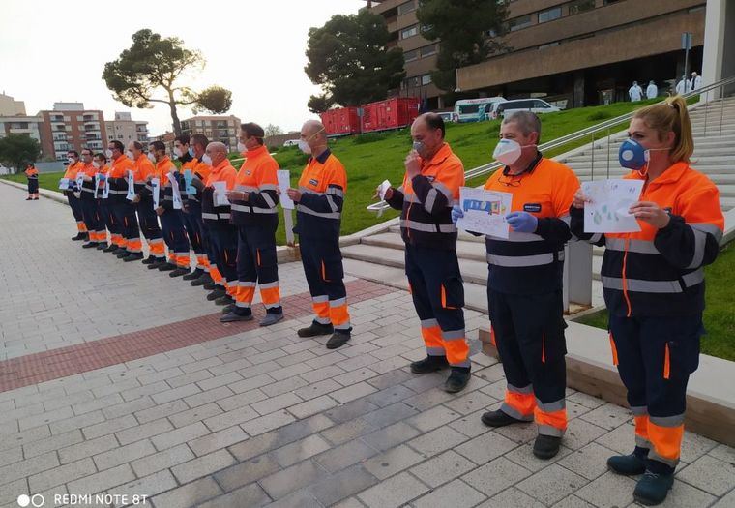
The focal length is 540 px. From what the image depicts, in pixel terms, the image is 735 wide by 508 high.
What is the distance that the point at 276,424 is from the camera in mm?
3920

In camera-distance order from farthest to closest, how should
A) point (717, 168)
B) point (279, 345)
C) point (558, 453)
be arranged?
point (717, 168) > point (279, 345) > point (558, 453)

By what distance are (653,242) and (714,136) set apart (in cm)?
1040

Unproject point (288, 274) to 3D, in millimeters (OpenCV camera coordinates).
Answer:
(-1283, 331, 8766)

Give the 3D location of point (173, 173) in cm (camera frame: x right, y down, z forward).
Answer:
(-303, -125, 841)

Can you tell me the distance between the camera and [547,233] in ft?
9.92

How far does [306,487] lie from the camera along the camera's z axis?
3148mm

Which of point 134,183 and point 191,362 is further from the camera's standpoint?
point 134,183

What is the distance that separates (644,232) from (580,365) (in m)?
1.68

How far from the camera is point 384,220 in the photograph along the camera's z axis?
36.0 feet

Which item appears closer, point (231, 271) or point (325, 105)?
point (231, 271)

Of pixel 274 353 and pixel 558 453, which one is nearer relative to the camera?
pixel 558 453

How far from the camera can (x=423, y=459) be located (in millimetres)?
3363

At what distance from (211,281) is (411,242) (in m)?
5.07

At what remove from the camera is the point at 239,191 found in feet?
19.4

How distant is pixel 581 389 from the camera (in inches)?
160

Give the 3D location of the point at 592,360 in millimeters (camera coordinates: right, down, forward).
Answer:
(1646, 779, 3941)

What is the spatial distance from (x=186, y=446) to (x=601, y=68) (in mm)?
42499

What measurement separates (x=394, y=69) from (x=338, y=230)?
53406mm

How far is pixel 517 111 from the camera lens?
128 inches

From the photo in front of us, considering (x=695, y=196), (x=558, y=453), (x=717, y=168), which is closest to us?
(x=695, y=196)

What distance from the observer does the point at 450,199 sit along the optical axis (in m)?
3.94

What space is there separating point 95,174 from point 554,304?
11.9 m
